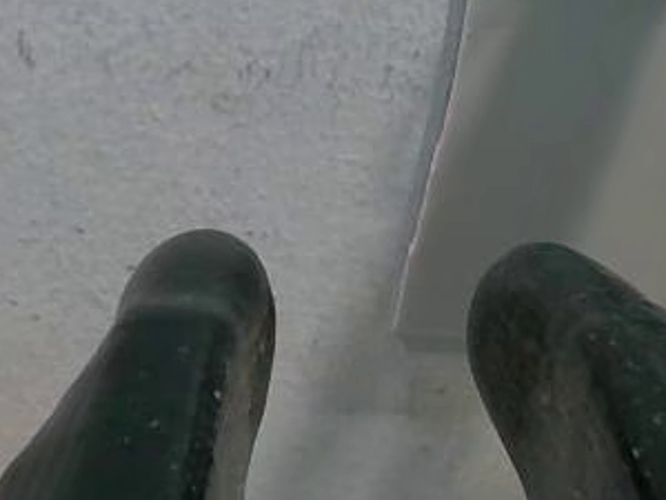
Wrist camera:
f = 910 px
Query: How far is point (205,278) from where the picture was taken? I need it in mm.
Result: 83mm
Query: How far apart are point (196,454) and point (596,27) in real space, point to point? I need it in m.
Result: 0.164m
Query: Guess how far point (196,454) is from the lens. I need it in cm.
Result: 6.5cm
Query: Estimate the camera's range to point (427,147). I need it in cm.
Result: 21.0cm
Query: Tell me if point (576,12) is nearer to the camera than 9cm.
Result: no
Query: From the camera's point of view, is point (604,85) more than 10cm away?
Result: yes
